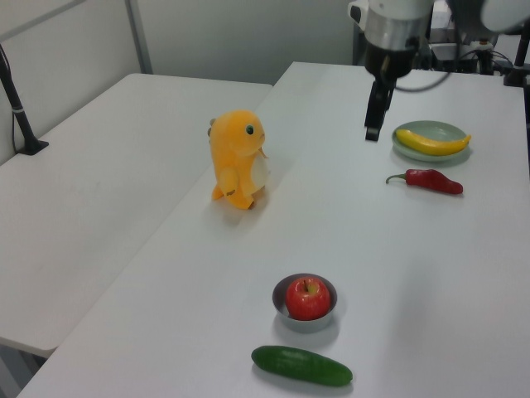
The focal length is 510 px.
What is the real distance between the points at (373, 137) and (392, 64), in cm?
13.1
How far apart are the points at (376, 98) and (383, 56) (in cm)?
6.1
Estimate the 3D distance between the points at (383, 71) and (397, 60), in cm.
2.7
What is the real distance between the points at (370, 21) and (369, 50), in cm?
4.9
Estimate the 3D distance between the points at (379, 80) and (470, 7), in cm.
19.0
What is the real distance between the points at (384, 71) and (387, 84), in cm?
2.6
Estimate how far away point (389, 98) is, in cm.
80.9
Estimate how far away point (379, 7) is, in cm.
70.2
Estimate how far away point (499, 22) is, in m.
0.615
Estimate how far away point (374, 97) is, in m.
0.774
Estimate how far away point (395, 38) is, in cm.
71.8
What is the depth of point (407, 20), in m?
0.699
